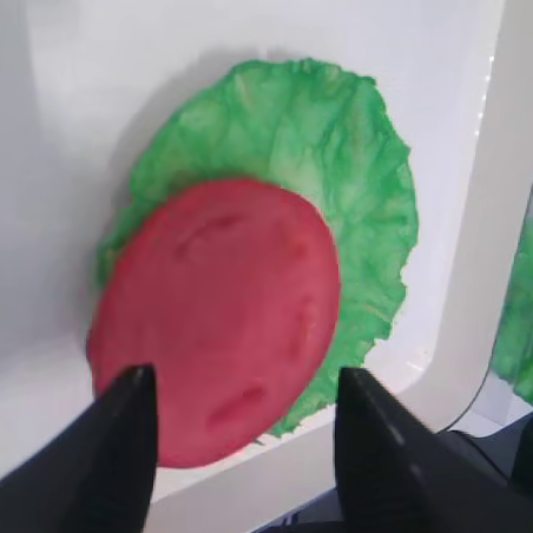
what's the forward distance to the tomato slice from the fingertips along the tool axis
Report lengths in metres. Return JSON. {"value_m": 0.026}
Could you tell me the side and height adjustment to line the gripper up with the tomato slice (metres)? Return JSON. Positive means left and up. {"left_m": 0.007, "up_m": 0.004}
